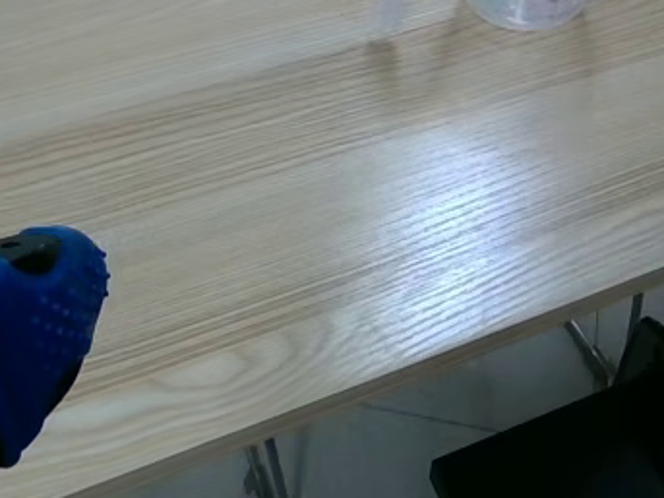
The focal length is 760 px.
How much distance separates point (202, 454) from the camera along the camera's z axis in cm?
29.9

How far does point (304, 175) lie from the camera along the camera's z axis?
378 millimetres

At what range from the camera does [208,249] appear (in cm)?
35.2

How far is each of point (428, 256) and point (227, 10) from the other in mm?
219

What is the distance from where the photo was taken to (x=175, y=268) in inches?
13.64

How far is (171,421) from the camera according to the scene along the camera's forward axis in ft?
0.988

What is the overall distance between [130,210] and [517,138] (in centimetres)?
19.7

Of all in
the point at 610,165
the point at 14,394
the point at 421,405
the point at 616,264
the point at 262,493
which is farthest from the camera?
the point at 421,405

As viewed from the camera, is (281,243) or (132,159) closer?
(281,243)

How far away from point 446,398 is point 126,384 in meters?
0.847

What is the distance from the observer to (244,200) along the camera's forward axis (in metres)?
0.369

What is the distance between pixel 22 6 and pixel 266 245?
0.253 metres

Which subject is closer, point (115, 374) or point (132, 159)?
point (115, 374)

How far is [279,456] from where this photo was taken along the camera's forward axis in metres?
1.062

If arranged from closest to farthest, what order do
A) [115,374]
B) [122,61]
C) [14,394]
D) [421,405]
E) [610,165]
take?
[14,394] → [115,374] → [610,165] → [122,61] → [421,405]

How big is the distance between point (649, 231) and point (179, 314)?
0.216 meters

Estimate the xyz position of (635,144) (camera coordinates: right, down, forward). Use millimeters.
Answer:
(154, -53, 382)

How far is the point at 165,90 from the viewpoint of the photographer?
0.421 metres

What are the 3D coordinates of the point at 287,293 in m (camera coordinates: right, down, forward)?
(-0.019, 0.019, 0.336)

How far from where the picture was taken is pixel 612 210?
1.172 feet

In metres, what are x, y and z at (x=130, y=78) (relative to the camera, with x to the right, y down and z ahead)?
(-0.113, -0.096, 0.428)

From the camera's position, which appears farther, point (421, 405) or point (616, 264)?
point (421, 405)

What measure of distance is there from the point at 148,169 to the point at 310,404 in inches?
6.07
